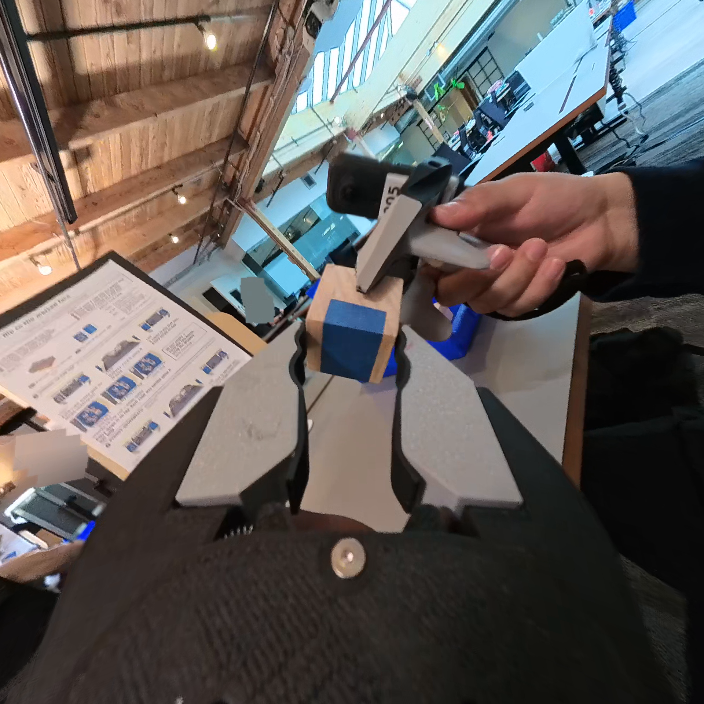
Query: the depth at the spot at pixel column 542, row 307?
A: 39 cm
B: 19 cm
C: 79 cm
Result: B: 19 cm
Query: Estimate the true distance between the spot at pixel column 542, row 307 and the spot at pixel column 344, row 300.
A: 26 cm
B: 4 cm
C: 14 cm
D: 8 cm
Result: C: 14 cm
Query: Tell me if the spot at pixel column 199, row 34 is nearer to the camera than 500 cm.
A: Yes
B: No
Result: A: Yes
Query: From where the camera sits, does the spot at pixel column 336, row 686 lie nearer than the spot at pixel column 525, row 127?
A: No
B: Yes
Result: B: Yes
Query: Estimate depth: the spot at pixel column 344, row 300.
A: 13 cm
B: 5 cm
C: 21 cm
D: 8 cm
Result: A: 13 cm
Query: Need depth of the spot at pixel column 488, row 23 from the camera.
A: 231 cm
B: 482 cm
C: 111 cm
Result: B: 482 cm
